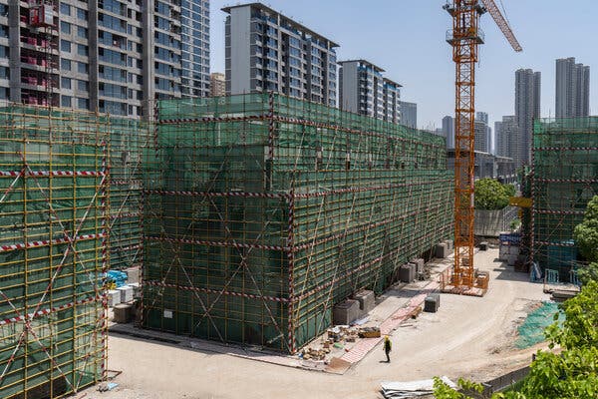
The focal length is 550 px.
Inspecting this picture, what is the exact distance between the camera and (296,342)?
28172mm

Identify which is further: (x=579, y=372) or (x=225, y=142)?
(x=225, y=142)

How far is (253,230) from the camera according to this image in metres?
28.2

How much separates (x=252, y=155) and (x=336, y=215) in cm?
728

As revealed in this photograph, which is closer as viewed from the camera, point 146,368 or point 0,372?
point 0,372

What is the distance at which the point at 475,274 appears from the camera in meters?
45.2

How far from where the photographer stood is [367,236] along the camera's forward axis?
123 feet

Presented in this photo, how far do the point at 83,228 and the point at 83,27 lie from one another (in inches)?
1994

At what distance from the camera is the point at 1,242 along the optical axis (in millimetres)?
19328

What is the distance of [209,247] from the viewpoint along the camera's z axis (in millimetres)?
29484

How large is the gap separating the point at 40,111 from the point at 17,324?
29.4 m

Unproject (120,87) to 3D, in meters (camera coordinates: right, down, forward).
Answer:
(-23.19, -14.53, 70.94)

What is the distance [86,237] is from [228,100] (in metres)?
10.7

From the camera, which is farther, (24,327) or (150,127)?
(150,127)

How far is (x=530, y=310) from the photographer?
121 feet

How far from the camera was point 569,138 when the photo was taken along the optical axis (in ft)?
154

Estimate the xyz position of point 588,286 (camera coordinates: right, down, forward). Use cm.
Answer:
(834, 251, 1577)

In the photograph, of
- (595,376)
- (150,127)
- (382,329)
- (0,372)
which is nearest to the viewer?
(595,376)

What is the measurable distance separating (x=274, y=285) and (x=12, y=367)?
1234cm

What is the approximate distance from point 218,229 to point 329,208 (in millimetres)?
6660

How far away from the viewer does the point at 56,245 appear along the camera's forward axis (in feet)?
70.6

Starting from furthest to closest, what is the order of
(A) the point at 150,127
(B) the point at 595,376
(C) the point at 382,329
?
1. (A) the point at 150,127
2. (C) the point at 382,329
3. (B) the point at 595,376

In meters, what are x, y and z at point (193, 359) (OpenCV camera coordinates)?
(-5.20, 7.91, 27.08)
